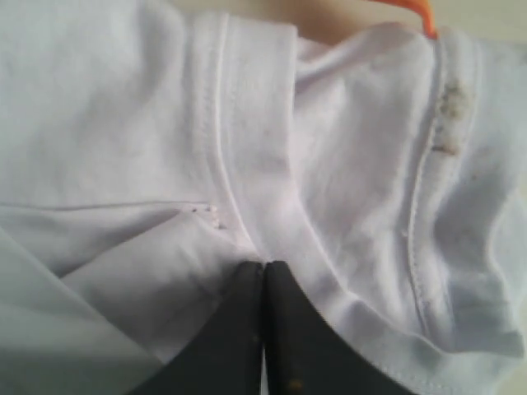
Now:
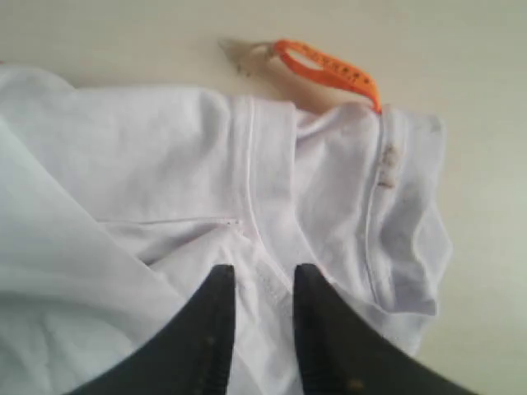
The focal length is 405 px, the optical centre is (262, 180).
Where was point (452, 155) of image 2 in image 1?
out of view
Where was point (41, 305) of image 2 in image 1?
out of view
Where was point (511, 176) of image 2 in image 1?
out of view
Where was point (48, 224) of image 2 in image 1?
out of view
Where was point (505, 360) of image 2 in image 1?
out of view
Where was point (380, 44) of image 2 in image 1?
out of view
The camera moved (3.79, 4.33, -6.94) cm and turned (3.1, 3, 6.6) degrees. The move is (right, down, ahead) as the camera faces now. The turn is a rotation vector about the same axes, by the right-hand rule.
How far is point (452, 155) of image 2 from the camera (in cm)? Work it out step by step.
Match in image 1: out of view, so can't triangulate
Depth by eye ≈ 19.8 cm
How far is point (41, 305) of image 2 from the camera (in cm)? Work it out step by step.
Match in image 1: out of view, so can't triangulate
Depth by eye ≈ 14.9 cm
